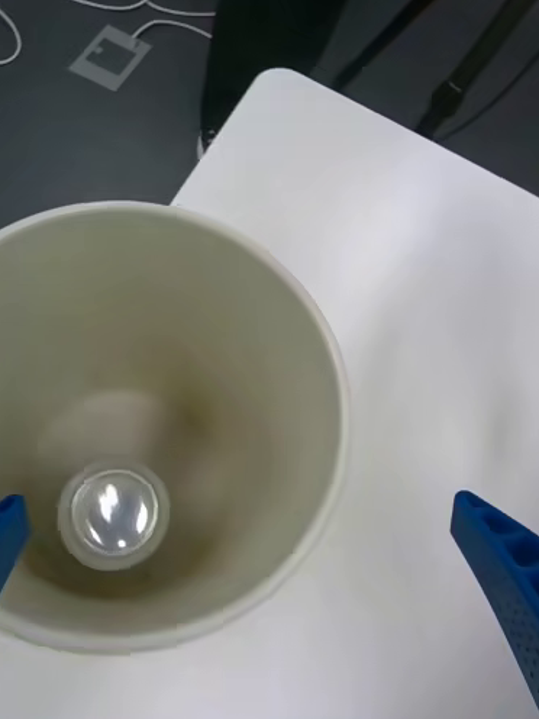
1. Compute the depth of the surface at column 344, row 225 in camera coordinates.
A: 25 in
B: 38 in
C: 58 in
A: 25 in
2. From the camera's point of view, is the surface at column 180, row 87 or the can at column 120, row 516 farther away?
A: the surface at column 180, row 87
B: the can at column 120, row 516
A: the surface at column 180, row 87
3. Seen from the camera, which is farther off, the surface at column 154, row 641 or the surface at column 393, row 368?
A: the surface at column 393, row 368
B: the surface at column 154, row 641
A: the surface at column 393, row 368
4. I'd like to know the distance between the surface at column 154, row 641 and the surface at column 393, row 368.
A: 10 in
B: 4 in
C: 16 in
D: 6 in
C: 16 in
5. How far off is the surface at column 383, row 611 from whoever took this picture?
A: 155 in
B: 19 in
C: 77 in
D: 38 in
B: 19 in
6. How far apart, point to point, are the surface at column 180, row 87 and the can at column 120, row 516?
A: 60 in
B: 32 in
A: 60 in
7. Distance of the surface at column 15, row 218 from the lens?
A: 53 in
B: 31 in
C: 89 in
A: 53 in
